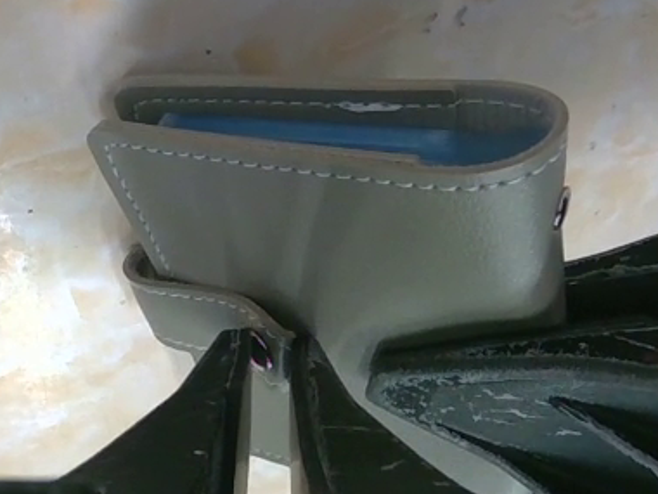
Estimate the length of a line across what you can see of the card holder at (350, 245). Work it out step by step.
Actual span ≈ 7.2 cm
Edges: (132, 224), (558, 230)
Span in pixels = √((558 - 132)² + (230 - 224)²) = 426 px
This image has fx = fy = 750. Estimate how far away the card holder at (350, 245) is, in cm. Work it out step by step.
Distance from the camera = focal length × actual span / span in pixels = 750 × 7.2 / 426 = 12.7 cm
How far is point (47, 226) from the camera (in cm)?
14.8
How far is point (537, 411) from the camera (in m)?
0.129
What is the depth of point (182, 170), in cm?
12.1
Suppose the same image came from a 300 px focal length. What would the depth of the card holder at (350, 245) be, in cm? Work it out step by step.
Distance from the camera = focal length × actual span / span in pixels = 300 × 7.2 / 426 = 5.1 cm
